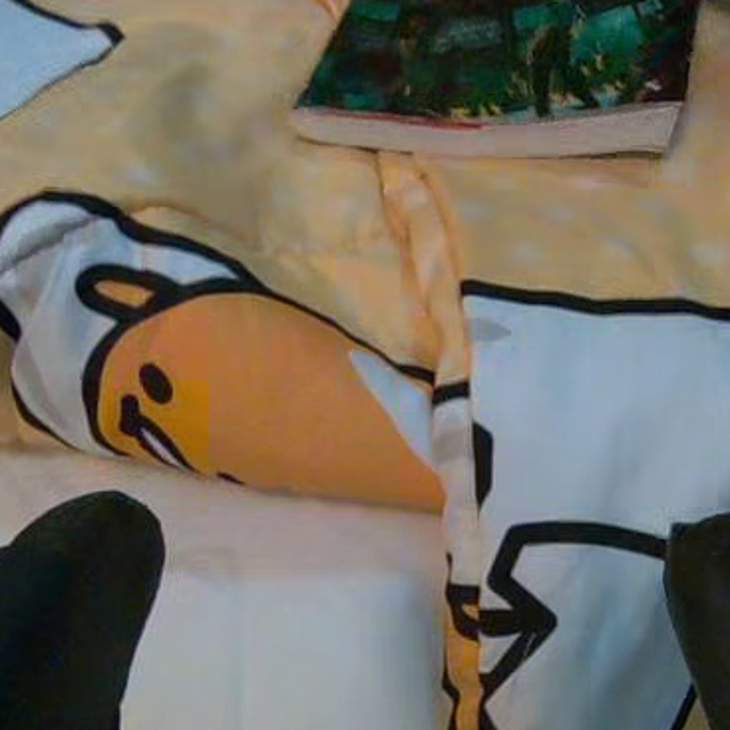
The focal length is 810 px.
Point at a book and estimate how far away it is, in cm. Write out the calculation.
Position in the image: (506, 68)
Opposite edges: (311, 77), (687, 77)
Size in pixels = 687 − 311 = 376 px
Actual size ≈ 13.8 cm
Depth = focal length × actual size / size in pixels = 810 × 13.8 / 376 = 29.7 cm
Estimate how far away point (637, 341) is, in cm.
23.3
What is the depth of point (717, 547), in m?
0.09
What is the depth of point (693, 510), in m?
0.22
